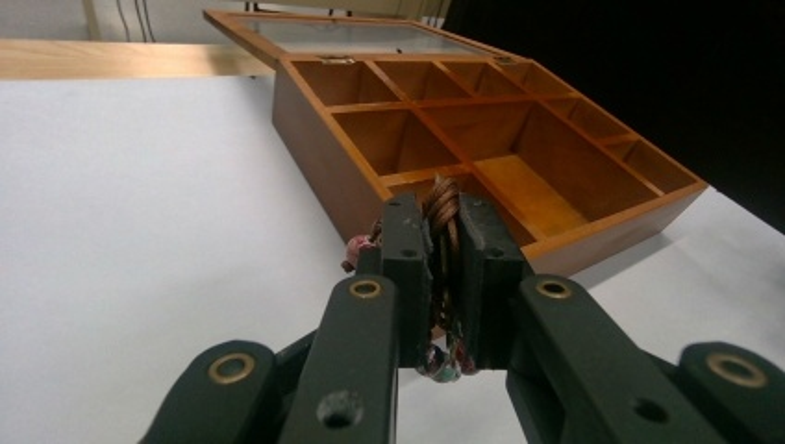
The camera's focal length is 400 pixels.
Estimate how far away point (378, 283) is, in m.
0.074
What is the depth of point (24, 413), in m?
0.138
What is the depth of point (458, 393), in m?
0.183
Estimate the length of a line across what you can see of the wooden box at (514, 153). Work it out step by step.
Actual size ≈ 31.3 cm
Edges: (275, 112), (704, 186)
Size in pixels = √((704 - 275)² + (186 - 112)²) = 435 px
